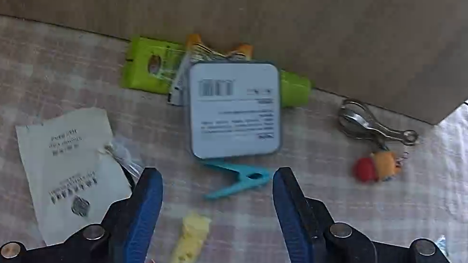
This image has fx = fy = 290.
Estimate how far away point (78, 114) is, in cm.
19.4
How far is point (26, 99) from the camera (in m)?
0.193
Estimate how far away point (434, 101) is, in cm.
26.5
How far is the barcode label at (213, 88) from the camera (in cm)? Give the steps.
Real size ≈ 2.3 cm
Endpoints: (198, 88), (233, 88)
Apparent size = 233 - 198 = 35 px
Depth = focal length × real size / apparent size = 290 × 2.3 / 35 = 19.1 cm
